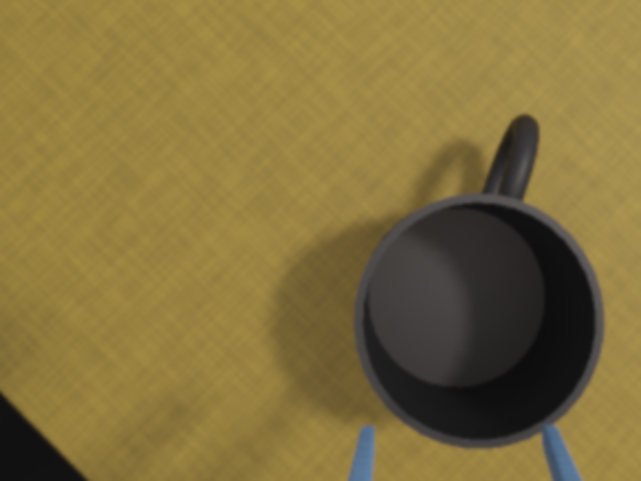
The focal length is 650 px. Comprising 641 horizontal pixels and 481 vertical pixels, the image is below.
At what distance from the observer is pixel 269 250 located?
0.300 meters

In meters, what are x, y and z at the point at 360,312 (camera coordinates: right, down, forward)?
(0.014, 0.024, 0.221)

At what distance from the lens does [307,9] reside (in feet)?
0.972

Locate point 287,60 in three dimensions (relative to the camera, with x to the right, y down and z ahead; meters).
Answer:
(-0.015, -0.083, 0.298)

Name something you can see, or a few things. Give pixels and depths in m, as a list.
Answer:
- mug (481,312): 0.287 m

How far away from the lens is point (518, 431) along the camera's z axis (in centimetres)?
21.7

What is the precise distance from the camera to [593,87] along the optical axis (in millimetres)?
283

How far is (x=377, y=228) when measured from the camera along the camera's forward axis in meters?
0.295

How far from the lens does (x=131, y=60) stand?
1.001 feet

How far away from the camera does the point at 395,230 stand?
0.219 metres

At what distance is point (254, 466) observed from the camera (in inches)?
11.94
